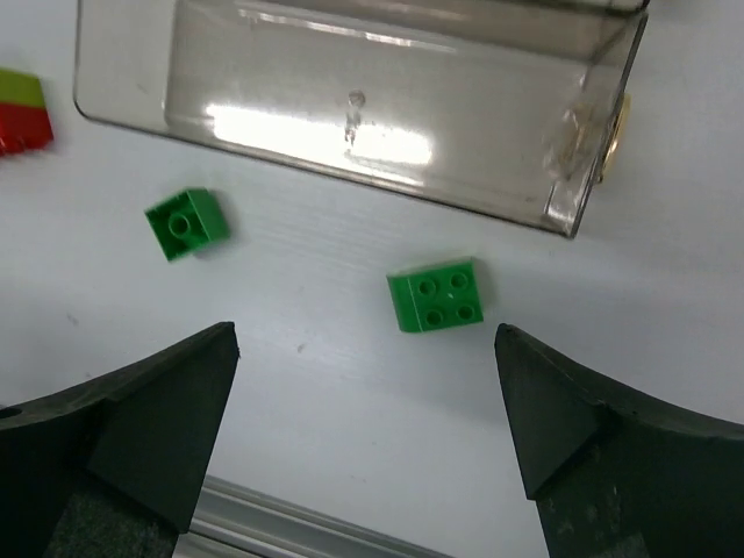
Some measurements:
The z-distance from the camera to the desk at <698, 174> is 8.4 inches.
The real-world width of the green four-stud lego at <436, 295> is close to 1.2 inches.
Measured along its longest side, the green four-stud lego at <436, 295> is about 1.7 inches.
The distance of the green four-stud lego at <436, 295> from the desk at <698, 174> is about 5.3 inches.
